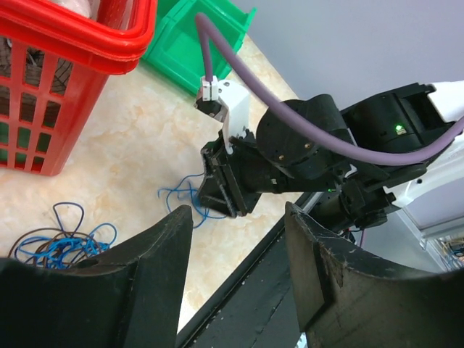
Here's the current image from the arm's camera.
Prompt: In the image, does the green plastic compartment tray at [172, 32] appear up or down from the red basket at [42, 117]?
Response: up

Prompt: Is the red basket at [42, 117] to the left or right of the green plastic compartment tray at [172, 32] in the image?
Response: left

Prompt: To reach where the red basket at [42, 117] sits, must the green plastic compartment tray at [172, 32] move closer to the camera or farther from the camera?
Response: closer

